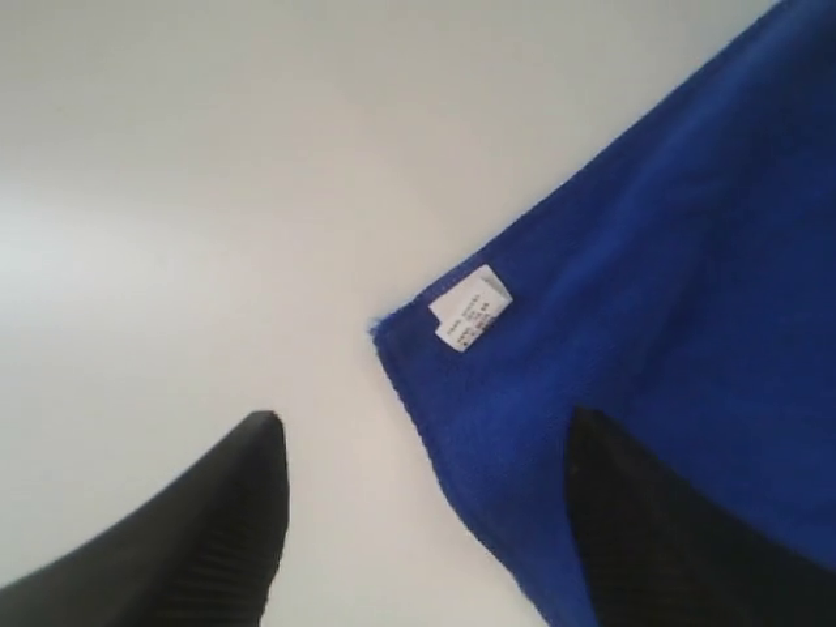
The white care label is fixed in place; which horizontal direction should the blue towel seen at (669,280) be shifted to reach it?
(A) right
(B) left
(B) left
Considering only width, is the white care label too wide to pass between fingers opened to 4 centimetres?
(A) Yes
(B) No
(B) No
